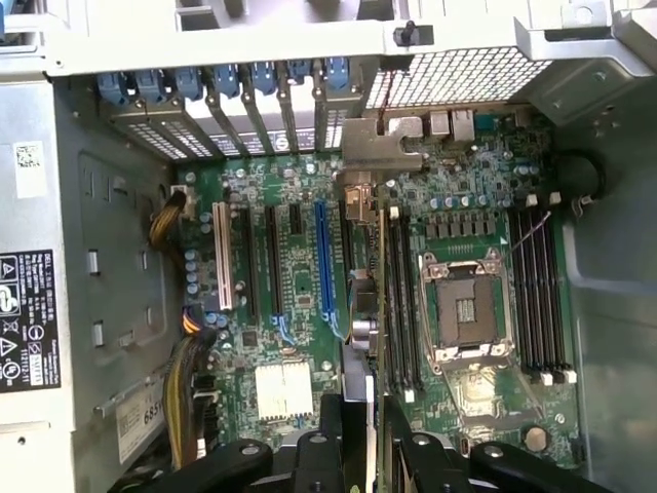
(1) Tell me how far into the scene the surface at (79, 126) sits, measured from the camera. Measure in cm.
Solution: 20.8 cm
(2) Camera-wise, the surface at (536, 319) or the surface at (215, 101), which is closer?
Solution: the surface at (215, 101)
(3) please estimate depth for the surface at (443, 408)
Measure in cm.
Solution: 33.4 cm
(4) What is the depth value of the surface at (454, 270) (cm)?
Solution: 33.9 cm
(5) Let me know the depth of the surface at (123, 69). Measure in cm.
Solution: 18.5 cm
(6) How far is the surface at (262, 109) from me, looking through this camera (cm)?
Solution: 24.1 cm
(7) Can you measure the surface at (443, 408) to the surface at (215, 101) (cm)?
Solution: 28.9 cm
